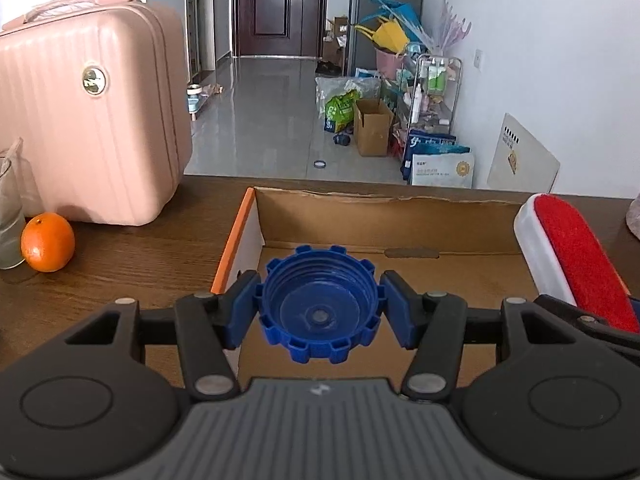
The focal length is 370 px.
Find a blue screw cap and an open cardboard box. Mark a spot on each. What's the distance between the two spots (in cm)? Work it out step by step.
Blue screw cap: pixel (319, 306), depth ≈ 14.3 cm
Open cardboard box: pixel (246, 225), depth ≈ 29.8 cm
Gap across the image ≈ 6.4 cm
Depth gap = 29.8 − 14.3 = 15.5 cm
Distance = √(gap across the image² + depth gap²) = √(6.4² + 15.5²) = 16.8 cm
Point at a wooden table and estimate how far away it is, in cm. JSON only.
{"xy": [139, 255], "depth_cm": 34.1}
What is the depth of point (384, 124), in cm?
210.3
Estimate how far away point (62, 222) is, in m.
0.308
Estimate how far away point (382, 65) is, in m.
2.518
